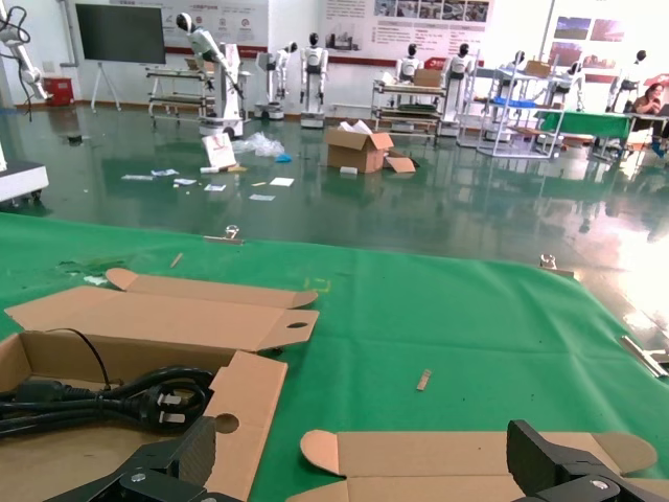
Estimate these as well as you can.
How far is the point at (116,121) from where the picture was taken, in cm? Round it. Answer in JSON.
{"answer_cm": 533}

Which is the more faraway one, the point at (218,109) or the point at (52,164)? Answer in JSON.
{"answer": "point at (218,109)"}

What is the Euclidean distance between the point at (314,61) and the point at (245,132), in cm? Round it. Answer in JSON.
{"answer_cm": 131}

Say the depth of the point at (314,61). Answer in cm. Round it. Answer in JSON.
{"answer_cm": 538}

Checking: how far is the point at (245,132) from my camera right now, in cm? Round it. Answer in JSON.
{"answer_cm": 537}

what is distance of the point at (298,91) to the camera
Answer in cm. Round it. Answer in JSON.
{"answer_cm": 588}

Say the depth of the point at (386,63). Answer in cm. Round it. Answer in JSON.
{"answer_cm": 554}

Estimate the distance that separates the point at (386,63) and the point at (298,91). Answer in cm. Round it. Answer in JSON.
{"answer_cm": 129}

